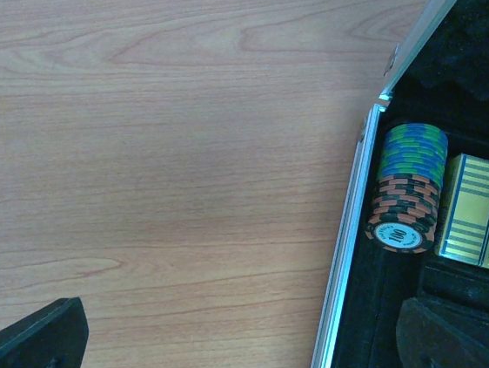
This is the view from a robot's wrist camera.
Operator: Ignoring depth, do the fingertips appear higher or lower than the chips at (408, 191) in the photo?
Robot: Lower.
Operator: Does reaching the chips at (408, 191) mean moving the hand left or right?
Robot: Right.
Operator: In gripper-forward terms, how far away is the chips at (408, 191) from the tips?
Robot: Roughly 4.4 inches.
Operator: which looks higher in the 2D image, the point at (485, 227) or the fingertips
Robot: The point at (485, 227).
